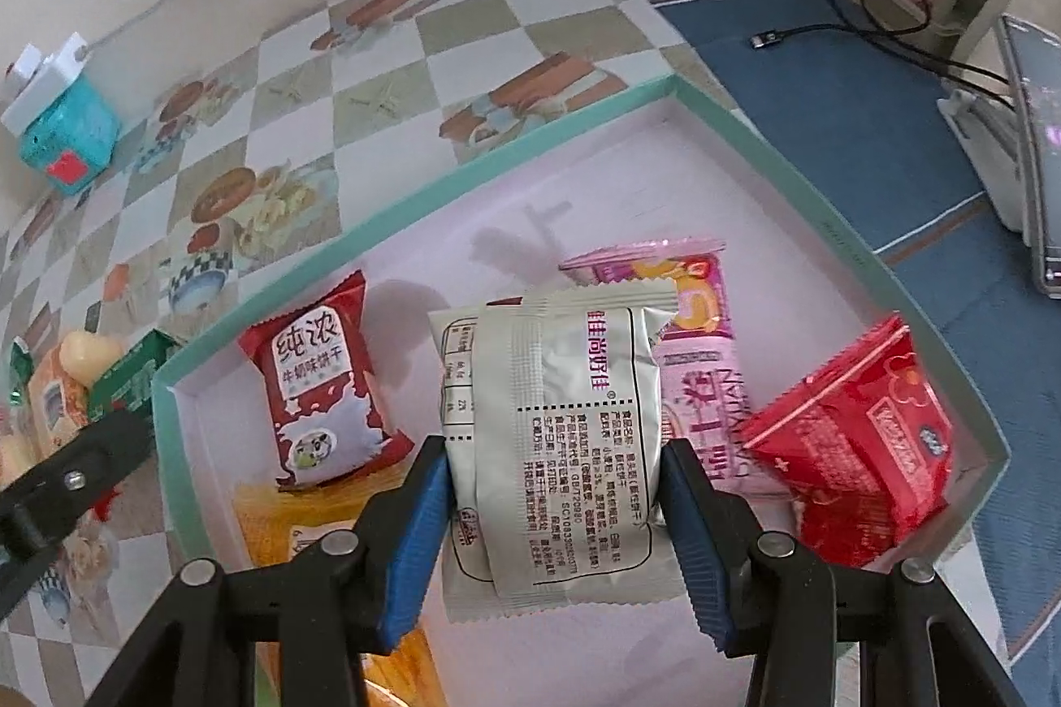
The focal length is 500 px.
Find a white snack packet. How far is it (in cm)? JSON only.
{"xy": [549, 380], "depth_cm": 11.3}
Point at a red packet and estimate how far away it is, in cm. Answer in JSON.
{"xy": [860, 438], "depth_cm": 12.8}
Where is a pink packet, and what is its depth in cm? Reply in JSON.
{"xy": [703, 390], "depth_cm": 14.4}
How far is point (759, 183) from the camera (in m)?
0.208
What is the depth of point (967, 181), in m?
0.214
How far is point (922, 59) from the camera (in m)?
0.256
